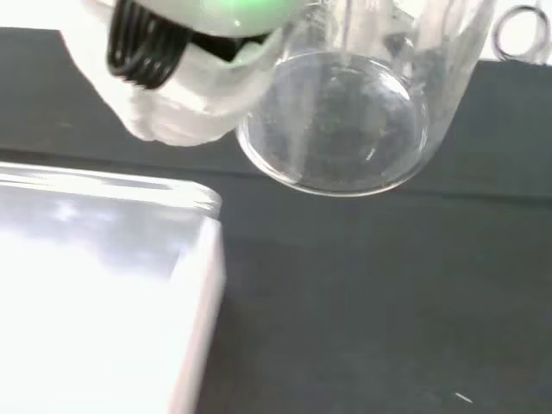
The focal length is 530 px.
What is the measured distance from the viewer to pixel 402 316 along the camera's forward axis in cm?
32.5

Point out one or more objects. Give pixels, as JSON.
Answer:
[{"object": "beaker", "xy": [341, 121]}]
